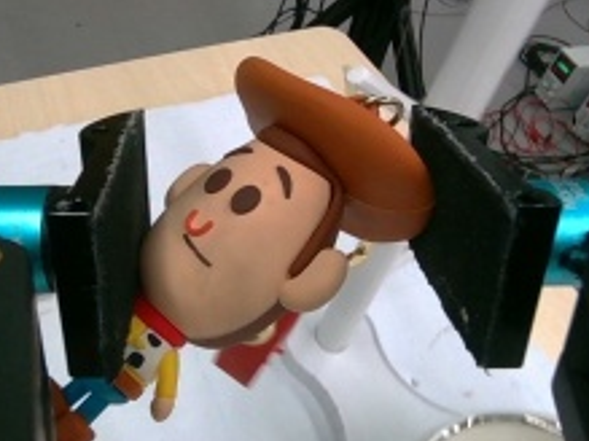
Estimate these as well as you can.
Q: how far is it the spot at column 197, row 84 to the spot at column 192, row 1
Give it in mm. Roughly is fine. Format: JSON
A: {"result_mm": 1297}
Q: how far is it the spot at column 52, row 71 to the spot at column 552, row 22
Give it in mm. Roughly is fine. Format: JSON
A: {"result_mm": 1585}
Q: how far is it the spot at column 364, row 186 to the spot at column 515, row 299
Give it in mm. Roughly is fine. Format: JSON
A: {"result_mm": 29}
Q: How far from the camera would you say the spot at column 552, row 22 is (mm)? Roughly is fine. Format: JSON
A: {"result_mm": 1977}
Q: How far is the spot at column 192, row 1 from me, looking through this camera (mm)? Roughly is fine. Format: JSON
A: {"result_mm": 1684}
Q: The spot at column 364, row 186: more than 40 mm from the lens or not? Format: JSON
A: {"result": true}
